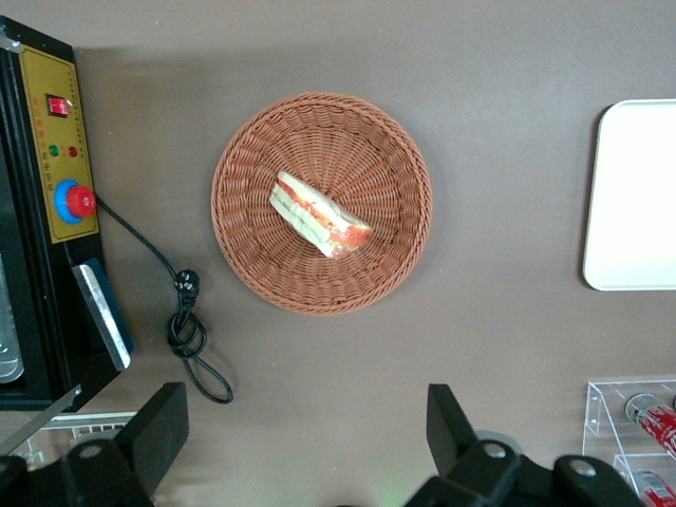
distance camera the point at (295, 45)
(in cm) Around 55.1 centimetres
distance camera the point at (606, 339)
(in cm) Around 62.7 centimetres
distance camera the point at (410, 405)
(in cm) Around 66.2 centimetres
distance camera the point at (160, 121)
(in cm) Around 57.7 centimetres
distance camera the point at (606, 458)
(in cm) Around 67.1 centimetres
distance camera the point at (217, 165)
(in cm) Around 58.8 centimetres
